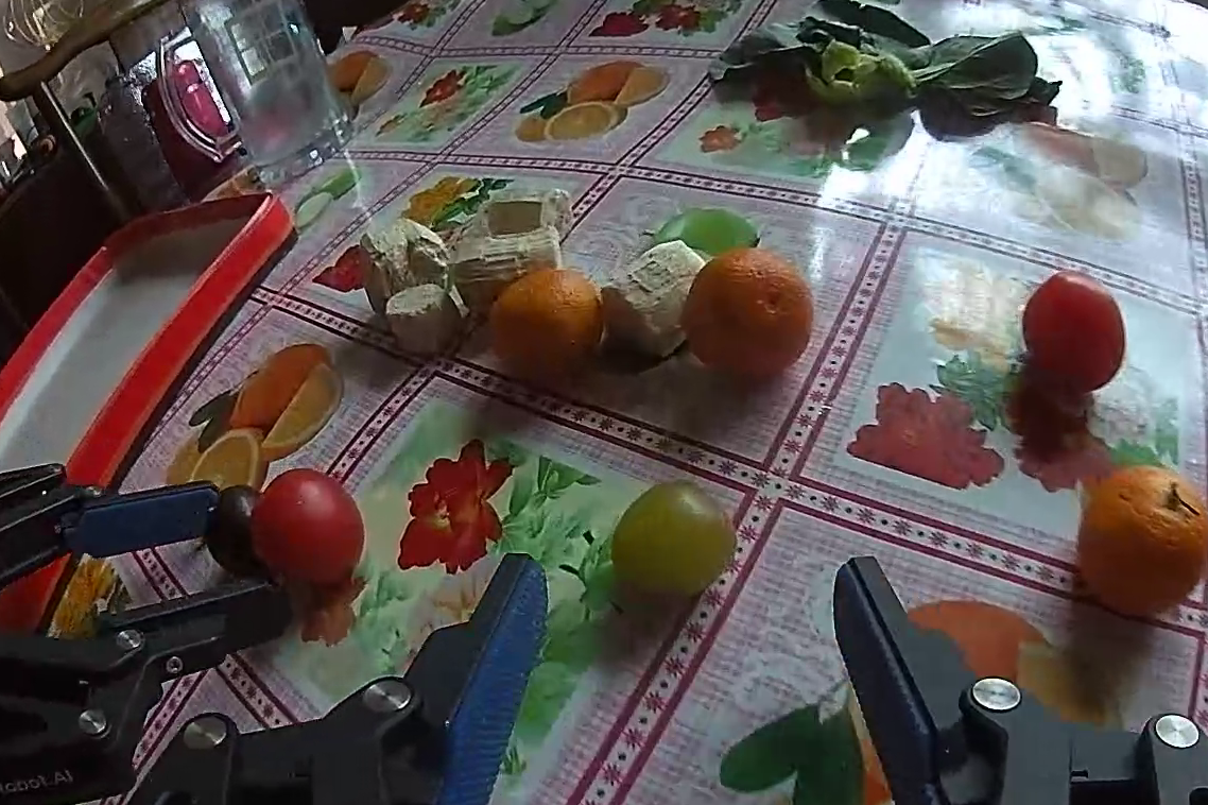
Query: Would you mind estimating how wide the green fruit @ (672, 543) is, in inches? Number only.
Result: 1.1
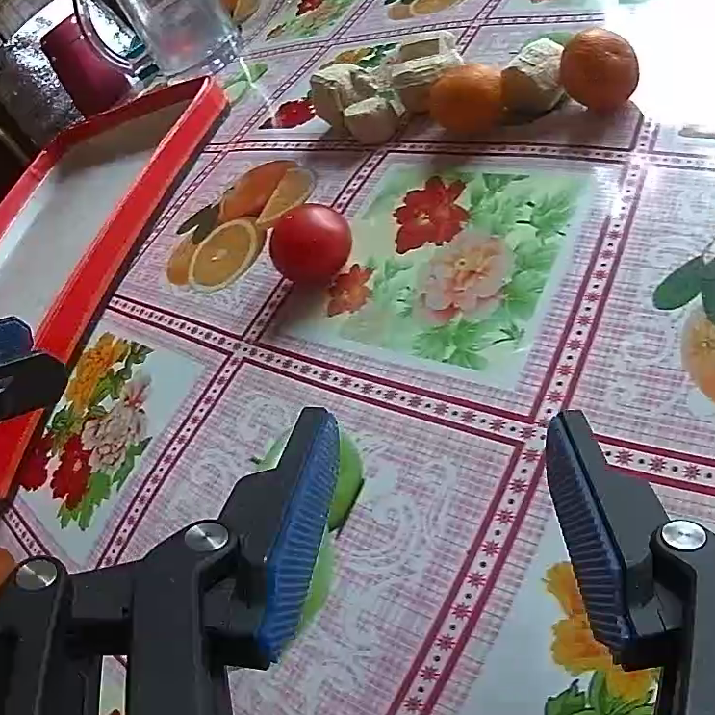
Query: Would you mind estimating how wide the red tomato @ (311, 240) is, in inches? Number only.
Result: 1.3
